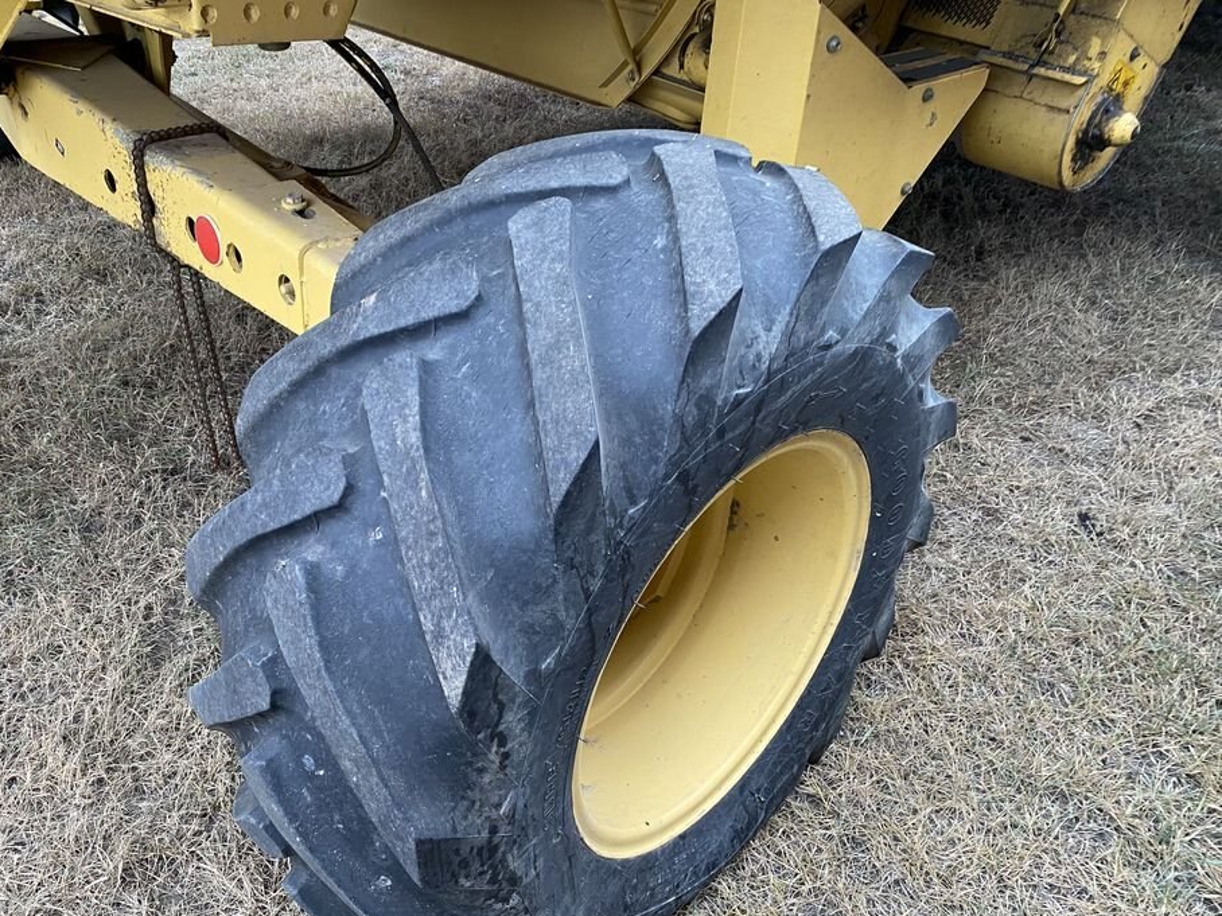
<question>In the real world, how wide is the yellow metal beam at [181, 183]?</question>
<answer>Somewhere near 0.17 metres.</answer>
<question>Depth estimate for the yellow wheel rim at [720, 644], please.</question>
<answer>Somewhere near 1.95 metres.</answer>
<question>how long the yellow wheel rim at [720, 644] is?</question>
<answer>Looks like 0.65 metres.</answer>
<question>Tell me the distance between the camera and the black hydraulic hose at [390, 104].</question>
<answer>Its depth is about 2.69 metres.</answer>
